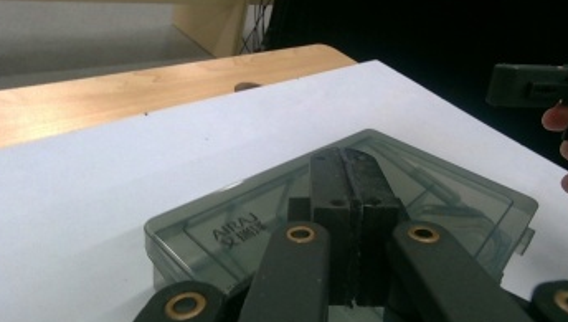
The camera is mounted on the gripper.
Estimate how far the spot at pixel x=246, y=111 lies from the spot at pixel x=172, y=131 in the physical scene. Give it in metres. 0.081 m
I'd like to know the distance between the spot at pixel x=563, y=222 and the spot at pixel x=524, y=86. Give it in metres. 0.219 m
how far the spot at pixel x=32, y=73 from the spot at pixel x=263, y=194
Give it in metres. 1.610 m
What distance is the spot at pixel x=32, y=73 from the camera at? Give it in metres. 1.442 m
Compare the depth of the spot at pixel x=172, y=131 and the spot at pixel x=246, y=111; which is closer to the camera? The spot at pixel x=172, y=131
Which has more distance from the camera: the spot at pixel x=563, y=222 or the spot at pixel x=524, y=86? The spot at pixel x=563, y=222
